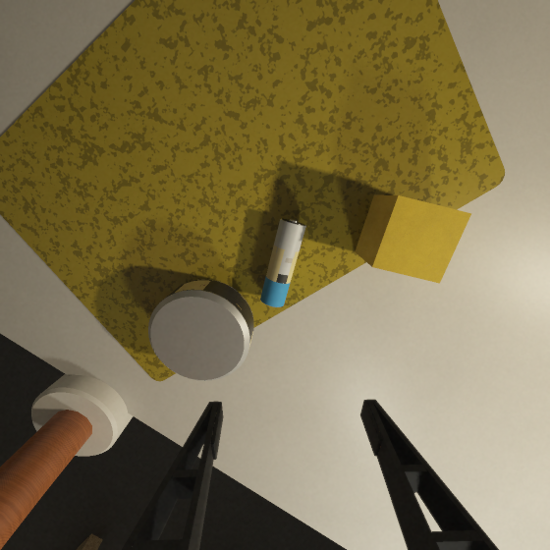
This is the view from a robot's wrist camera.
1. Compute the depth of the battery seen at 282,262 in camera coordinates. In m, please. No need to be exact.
0.20
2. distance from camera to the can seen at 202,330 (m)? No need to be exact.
0.21
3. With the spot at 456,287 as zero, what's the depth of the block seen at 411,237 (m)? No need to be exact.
-0.06
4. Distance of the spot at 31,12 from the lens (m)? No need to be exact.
0.18
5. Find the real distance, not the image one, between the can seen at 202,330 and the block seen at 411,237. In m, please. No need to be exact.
0.17
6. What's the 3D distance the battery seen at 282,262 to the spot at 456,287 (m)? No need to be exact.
0.15
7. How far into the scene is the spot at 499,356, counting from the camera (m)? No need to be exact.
0.24
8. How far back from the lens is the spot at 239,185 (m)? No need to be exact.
0.21
